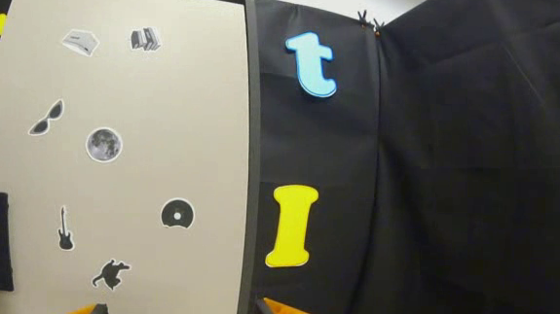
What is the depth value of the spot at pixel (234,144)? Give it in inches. 15.4in
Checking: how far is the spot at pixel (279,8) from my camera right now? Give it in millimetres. 1014mm
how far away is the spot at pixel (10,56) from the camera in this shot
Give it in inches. 10.3in
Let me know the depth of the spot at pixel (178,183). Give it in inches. 14.0in
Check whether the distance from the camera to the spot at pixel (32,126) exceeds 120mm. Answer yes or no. Yes
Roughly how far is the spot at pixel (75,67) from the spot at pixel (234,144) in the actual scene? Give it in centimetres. 23.0cm
